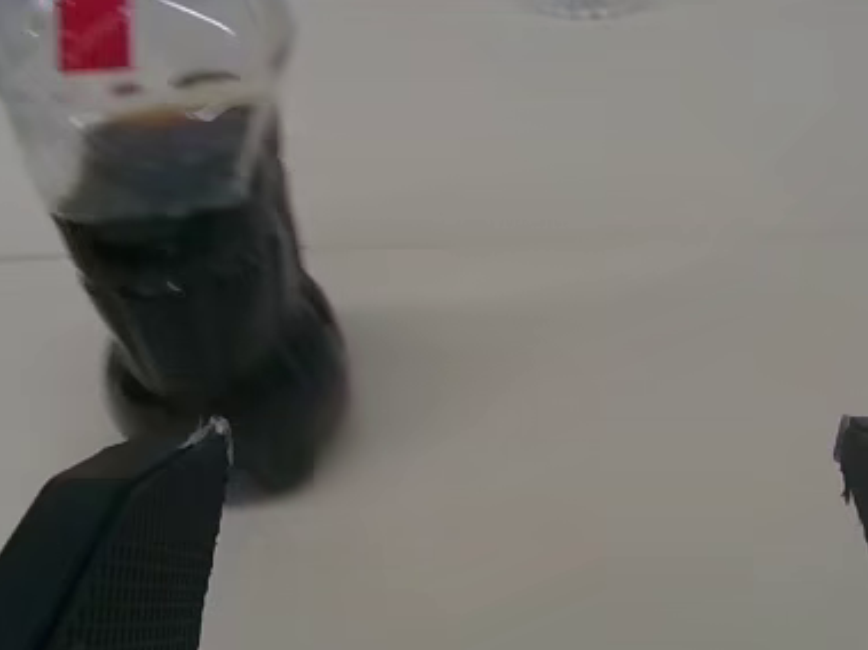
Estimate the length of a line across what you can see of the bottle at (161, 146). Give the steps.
Real span ≈ 5.2 cm
Edges: (27, 168), (278, 127)
Apparent span = sqrt((278 - 27)^2 + (168 - 127)^2) = 254 px
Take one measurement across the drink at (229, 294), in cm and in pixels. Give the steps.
Real span ≈ 4.6 cm
Edges: (114, 330), (304, 271)
Apparent span = sqrt((304 - 114)^2 + (330 - 271)^2) = 199 px
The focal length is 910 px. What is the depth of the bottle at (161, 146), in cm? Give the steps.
Depth = focal length * real span / apparent span = 910 * 5.2 / 254 = 18.6 cm
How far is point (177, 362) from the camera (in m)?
0.20
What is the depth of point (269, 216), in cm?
19.7
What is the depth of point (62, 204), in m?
0.18
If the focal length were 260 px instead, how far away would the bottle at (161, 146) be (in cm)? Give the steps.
Depth = focal length * real span / apparent span = 260 * 5.2 / 254 = 5.3 cm
